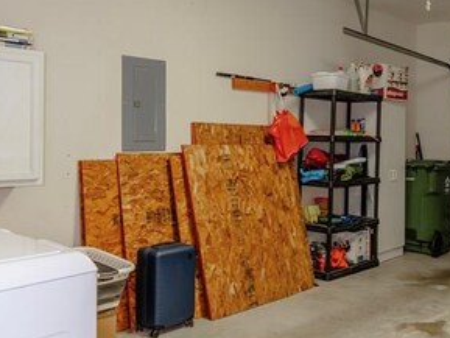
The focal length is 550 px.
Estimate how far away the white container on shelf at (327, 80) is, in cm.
539.5
